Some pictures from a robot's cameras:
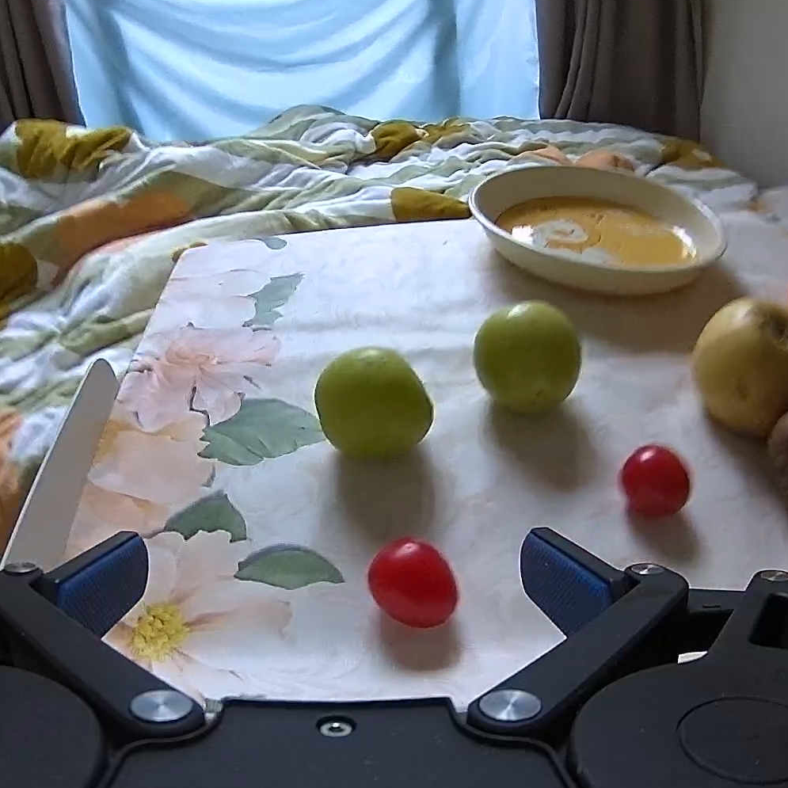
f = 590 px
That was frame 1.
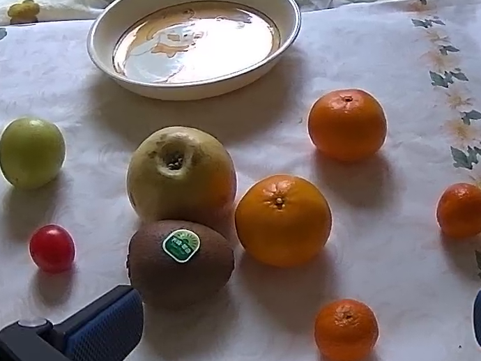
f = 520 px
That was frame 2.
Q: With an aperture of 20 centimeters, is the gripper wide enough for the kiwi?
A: yep
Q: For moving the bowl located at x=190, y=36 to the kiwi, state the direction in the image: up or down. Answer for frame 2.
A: down
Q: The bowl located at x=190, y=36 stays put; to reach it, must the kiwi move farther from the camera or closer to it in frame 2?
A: farther
